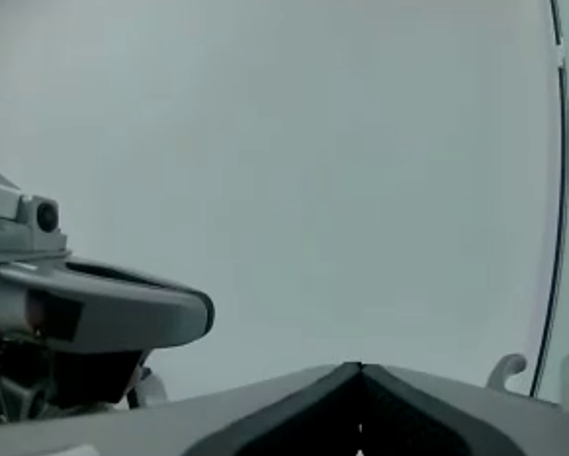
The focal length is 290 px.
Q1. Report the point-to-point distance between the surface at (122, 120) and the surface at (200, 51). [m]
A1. 0.410m or so.

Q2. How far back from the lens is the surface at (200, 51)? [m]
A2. The depth is 1.072m.

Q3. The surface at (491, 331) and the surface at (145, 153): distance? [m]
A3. About 1.390m apart.

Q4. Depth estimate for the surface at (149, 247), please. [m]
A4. It's about 1.098m away.

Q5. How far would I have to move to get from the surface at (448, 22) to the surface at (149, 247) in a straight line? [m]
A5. Around 1.379m, point to point.

